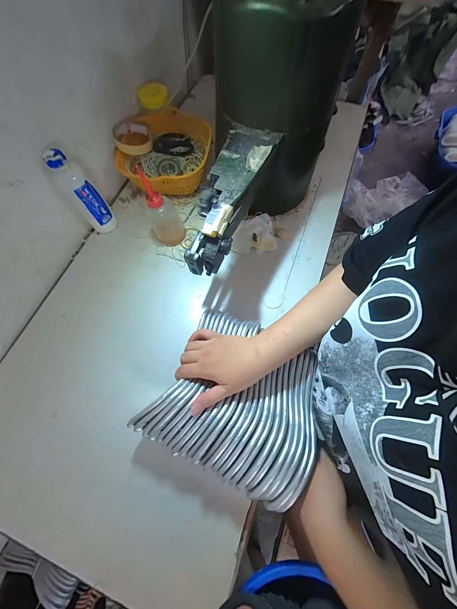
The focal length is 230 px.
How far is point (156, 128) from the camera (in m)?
0.508
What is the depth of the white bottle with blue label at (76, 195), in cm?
47.3
